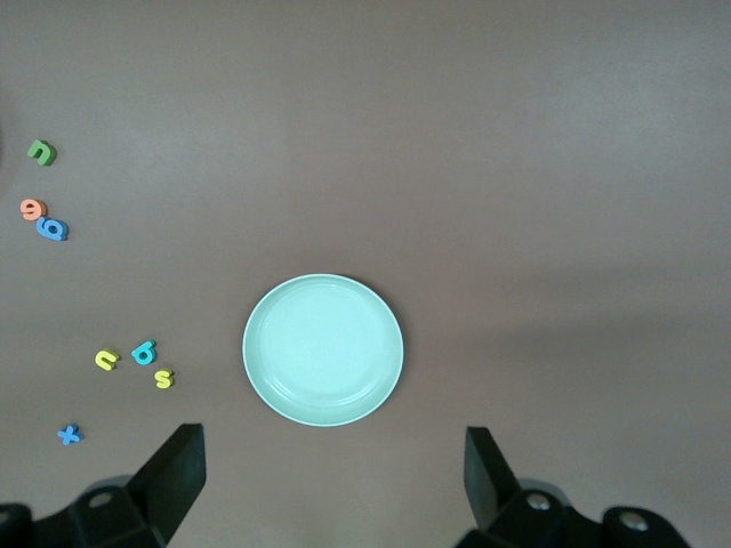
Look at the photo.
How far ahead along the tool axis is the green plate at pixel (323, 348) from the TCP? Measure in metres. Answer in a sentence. The along-axis distance from the fingertips to the green plate at pixel (323, 348) works out to 0.396 m.
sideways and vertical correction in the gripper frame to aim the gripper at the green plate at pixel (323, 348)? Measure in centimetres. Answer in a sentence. The alignment correction needed for the green plate at pixel (323, 348) in the gripper's own frame is 4.2 cm left and 8.0 cm down.
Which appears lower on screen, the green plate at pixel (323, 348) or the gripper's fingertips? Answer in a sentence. The gripper's fingertips are lower in the camera image.
